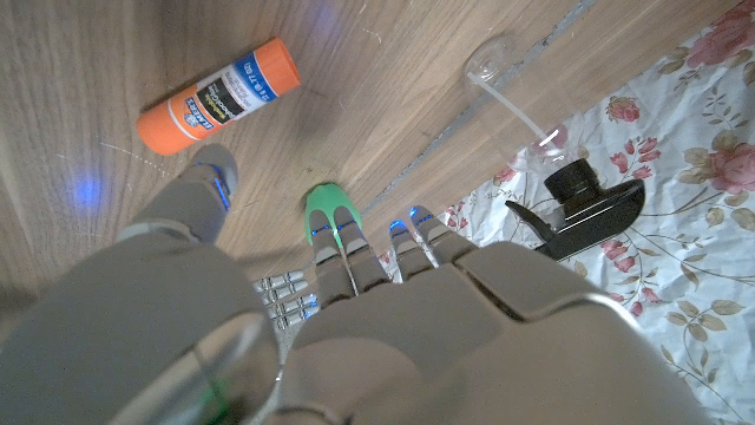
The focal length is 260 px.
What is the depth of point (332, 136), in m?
0.26
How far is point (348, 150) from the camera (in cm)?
29.2
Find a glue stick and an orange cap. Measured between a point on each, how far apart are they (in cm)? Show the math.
Glue stick: at (248, 84), depth: about 16.0 cm
Orange cap: at (276, 65), depth: about 15.8 cm
Difference across the image: about 2.0 cm
Depth difference = 16.0 - 15.8 = 0.2 cm
Straight-line distance = sqrt(difference across the image^2 + depth difference^2) = sqrt(2.0^2 + 0.2^2) = 2.0 cm
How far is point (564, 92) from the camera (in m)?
0.36
